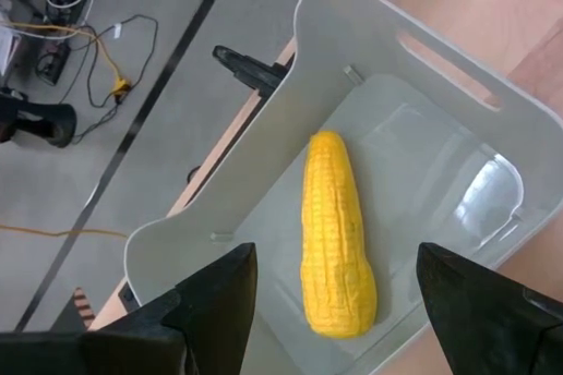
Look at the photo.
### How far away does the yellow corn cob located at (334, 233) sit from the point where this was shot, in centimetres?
19.7 cm

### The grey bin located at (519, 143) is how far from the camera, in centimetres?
15.4 cm

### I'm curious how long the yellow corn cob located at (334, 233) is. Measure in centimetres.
12.3 cm

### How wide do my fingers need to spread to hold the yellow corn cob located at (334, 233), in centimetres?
3.6 cm

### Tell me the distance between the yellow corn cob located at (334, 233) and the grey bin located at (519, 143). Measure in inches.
3.9 in

